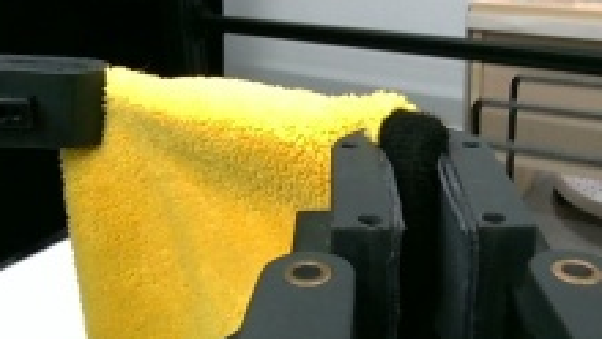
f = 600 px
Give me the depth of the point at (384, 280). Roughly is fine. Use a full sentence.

The range from the camera to the point at (384, 280) is 0.07m.

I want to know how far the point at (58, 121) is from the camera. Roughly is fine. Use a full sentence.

The range from the camera to the point at (58, 121) is 0.18m.

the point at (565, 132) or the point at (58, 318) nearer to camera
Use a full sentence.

Checking the point at (565, 132) against the point at (58, 318), the one with less depth is the point at (58, 318).

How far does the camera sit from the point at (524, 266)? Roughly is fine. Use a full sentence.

The distance between the lens and the point at (524, 266) is 0.07m.

